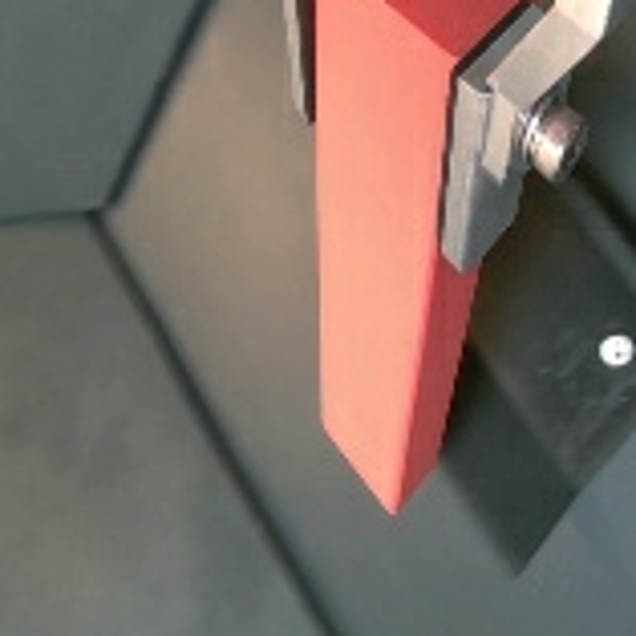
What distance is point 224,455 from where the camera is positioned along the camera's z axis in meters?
0.380

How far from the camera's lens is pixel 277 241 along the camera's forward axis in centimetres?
34.6

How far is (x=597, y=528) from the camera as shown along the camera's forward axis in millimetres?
269

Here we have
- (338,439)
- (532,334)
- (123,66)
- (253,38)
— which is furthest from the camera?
(123,66)

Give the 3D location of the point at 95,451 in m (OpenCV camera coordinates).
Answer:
(-0.127, 0.057, 0.376)

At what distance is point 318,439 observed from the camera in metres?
0.346

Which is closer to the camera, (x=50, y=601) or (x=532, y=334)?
(x=532, y=334)

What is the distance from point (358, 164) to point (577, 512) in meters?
0.186

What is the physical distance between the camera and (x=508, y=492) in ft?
0.862

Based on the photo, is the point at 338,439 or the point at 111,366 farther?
the point at 111,366

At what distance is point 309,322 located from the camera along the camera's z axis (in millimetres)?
340

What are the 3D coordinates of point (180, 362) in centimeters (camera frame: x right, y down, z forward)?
(-8.3, 2.0, 39.7)

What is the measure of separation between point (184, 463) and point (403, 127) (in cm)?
27.6

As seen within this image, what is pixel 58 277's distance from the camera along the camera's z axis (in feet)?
1.342

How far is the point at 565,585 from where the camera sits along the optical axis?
0.279 m

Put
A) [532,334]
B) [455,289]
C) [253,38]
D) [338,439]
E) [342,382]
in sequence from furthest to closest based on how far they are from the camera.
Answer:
[253,38], [532,334], [338,439], [342,382], [455,289]

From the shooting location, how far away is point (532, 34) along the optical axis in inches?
4.06

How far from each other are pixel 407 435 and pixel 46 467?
252 mm

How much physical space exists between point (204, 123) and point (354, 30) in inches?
9.85

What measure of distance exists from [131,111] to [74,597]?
0.207m

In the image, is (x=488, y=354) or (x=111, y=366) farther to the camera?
(x=111, y=366)

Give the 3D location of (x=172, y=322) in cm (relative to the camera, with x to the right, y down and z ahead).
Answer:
(-8.9, 0.1, 39.7)

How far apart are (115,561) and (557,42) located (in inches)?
12.83
